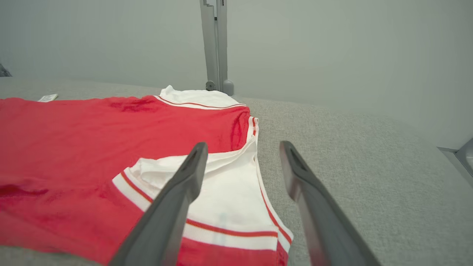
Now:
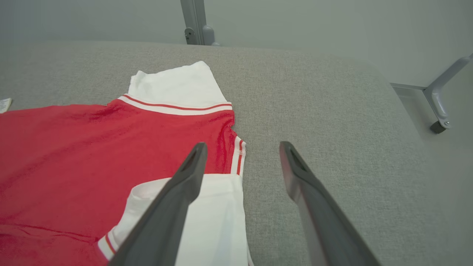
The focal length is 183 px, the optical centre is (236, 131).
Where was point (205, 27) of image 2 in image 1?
[226, 81]
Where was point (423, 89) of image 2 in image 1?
[455, 152]
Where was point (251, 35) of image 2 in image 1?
[269, 90]
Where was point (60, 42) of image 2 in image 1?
[82, 82]
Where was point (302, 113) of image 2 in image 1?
[344, 178]
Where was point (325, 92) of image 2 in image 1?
[367, 153]
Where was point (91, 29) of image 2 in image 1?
[119, 77]
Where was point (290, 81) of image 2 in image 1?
[322, 137]
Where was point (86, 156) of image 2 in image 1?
[62, 215]
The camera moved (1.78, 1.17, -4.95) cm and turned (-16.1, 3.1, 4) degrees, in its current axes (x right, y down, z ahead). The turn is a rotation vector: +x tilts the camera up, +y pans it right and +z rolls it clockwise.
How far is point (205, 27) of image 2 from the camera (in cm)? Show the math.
Match in image 1: (226, 81)
Lens distortion: small
Corrected for the turn = (226, 81) rotated by (16.1, -3.1, -4) degrees = (208, 20)
Shift in y = 20 − 27 = -7 px, too small to triangulate
Depth ≈ 63.8 cm
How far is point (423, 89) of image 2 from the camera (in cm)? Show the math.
Match in image 1: (455, 152)
Lens distortion: too large to triangulate
Depth ≈ 76.9 cm
